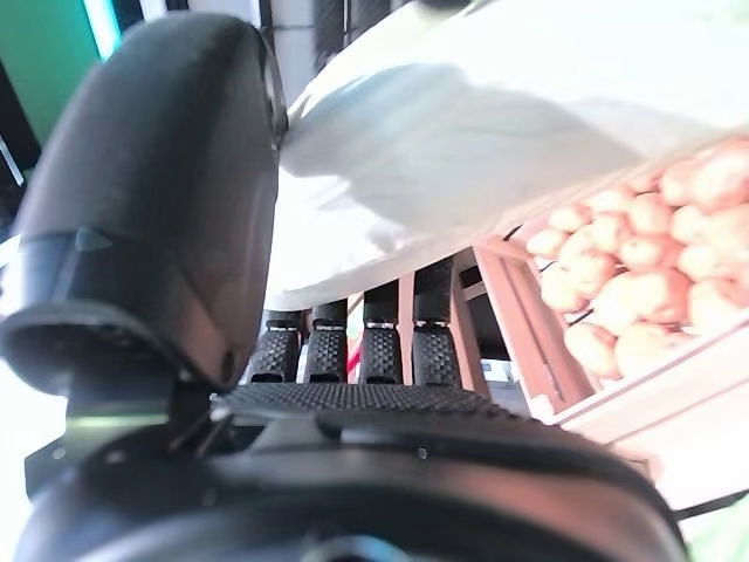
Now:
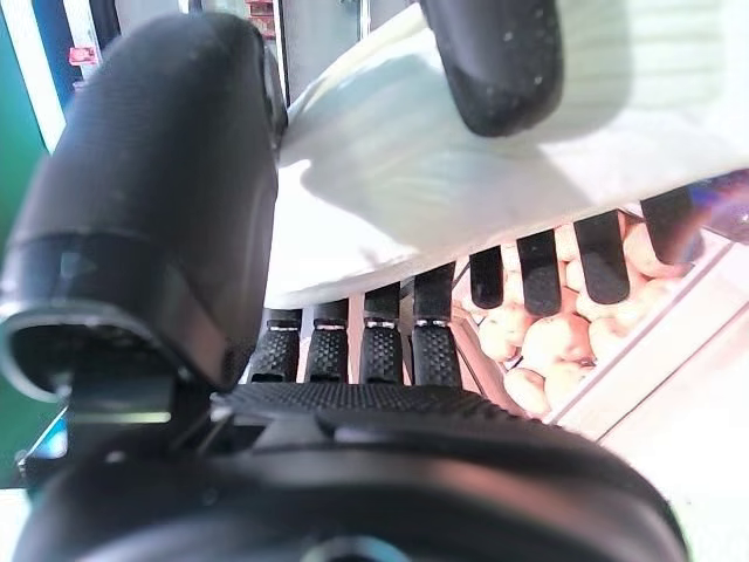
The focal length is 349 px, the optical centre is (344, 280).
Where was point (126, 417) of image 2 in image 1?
moved
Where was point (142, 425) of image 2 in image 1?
moved
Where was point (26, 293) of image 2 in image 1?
moved
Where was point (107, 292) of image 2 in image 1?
on the gripper
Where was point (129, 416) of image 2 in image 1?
moved
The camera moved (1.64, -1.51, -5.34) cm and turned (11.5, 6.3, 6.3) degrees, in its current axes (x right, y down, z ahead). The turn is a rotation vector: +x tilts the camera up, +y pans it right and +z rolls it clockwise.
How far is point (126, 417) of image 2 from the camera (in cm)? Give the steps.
Match in image 1: it moved, so can't triangulate
Depth by eye ≈ 5.1 cm
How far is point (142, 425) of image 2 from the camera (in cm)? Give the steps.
Match in image 1: it moved, so can't triangulate
Depth by eye ≈ 5.1 cm
